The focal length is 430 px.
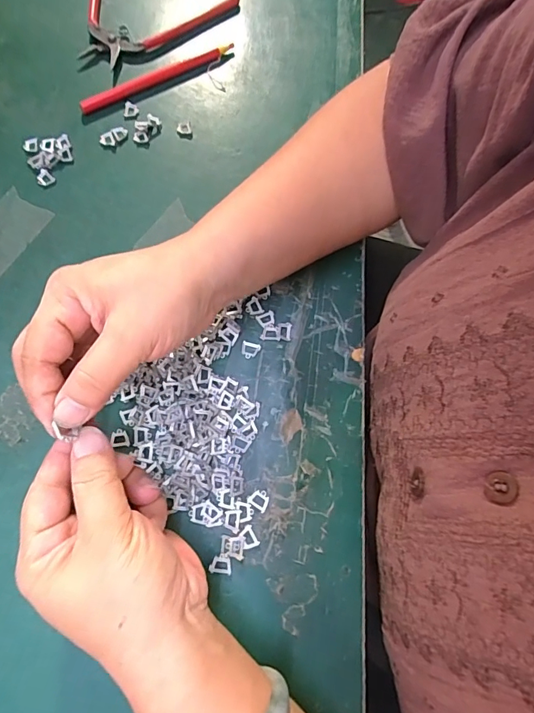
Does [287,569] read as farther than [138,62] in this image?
No

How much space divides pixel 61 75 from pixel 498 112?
1.119 feet

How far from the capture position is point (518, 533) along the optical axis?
0.561 ft

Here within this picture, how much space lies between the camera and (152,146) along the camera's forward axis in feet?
1.10

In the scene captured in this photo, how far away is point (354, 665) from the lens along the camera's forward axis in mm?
245

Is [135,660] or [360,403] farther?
[360,403]

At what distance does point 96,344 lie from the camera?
0.638 feet

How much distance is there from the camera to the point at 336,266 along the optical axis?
1.037 feet

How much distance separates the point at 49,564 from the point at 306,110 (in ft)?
1.22

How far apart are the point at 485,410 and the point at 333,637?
0.522 ft

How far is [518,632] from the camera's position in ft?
0.52

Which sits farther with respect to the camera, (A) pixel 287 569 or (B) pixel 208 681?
(A) pixel 287 569

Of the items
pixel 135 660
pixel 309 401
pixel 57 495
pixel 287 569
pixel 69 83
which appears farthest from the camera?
pixel 69 83

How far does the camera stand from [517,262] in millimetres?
190

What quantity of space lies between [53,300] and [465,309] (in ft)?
0.64

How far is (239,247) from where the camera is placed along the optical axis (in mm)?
224

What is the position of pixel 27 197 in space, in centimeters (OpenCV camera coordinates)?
(-18.4, -12.2, 31.7)

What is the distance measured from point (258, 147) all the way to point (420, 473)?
0.27 m

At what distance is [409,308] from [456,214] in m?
0.06

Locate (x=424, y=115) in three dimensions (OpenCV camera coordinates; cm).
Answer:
(9.0, -13.9, 24.6)

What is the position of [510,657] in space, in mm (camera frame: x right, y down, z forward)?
(88, 108, 159)

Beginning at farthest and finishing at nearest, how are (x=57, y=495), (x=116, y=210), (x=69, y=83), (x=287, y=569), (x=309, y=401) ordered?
(x=69, y=83)
(x=116, y=210)
(x=309, y=401)
(x=287, y=569)
(x=57, y=495)

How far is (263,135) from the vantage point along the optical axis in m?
0.35
